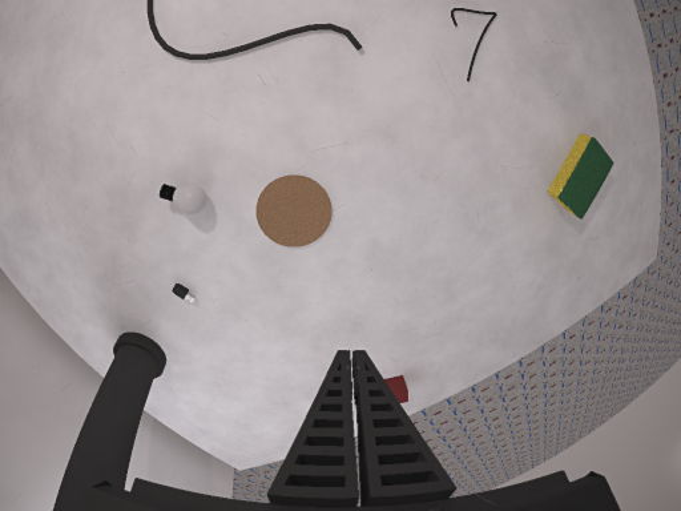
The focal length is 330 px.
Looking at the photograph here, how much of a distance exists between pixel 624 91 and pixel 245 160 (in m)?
0.546

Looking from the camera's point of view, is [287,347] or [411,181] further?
[287,347]

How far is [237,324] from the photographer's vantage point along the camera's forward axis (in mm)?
429

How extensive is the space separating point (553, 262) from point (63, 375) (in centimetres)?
85.4

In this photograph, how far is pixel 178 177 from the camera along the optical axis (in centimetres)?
32.5

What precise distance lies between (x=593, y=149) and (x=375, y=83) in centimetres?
30.1

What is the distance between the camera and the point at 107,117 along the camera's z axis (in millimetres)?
278

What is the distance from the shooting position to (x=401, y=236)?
391 mm

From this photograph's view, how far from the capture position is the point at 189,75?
275mm

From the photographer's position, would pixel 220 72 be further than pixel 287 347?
No

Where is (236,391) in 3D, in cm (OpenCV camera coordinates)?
(-17.5, 22.9, 49.8)

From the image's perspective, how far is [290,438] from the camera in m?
0.584

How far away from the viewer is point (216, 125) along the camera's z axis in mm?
305

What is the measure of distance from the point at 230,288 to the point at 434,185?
0.280 meters

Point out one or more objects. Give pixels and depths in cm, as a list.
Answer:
- bulb [185,197]: 30.7 cm
- cube [398,387]: 49.5 cm
- sponge [581,176]: 34.2 cm
- coaster [294,210]: 35.7 cm
- plug [182,293]: 38.2 cm

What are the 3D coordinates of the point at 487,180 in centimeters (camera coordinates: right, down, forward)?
(18.1, -9.2, 36.7)

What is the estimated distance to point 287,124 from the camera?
31.5 cm
